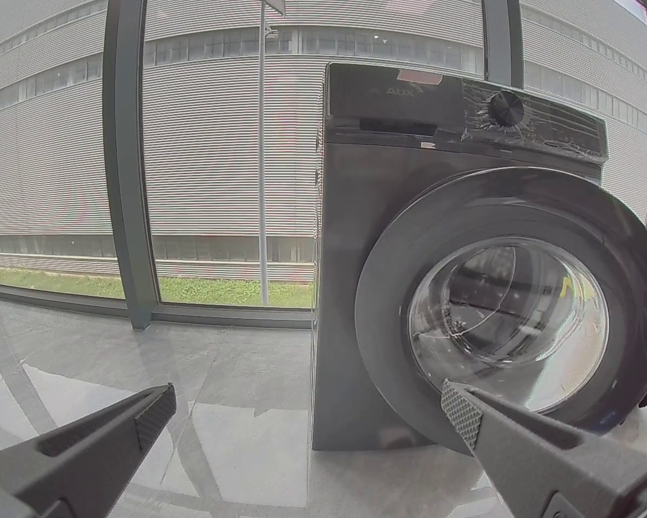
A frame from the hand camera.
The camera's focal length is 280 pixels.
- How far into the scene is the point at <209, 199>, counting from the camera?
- 107.4 cm
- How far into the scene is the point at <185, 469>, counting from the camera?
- 55.4 cm
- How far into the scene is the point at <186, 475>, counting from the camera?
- 53.9 cm
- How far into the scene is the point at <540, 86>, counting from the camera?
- 92.1 cm
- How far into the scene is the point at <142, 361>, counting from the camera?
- 90.2 cm
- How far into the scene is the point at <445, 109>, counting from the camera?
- 38.0 cm
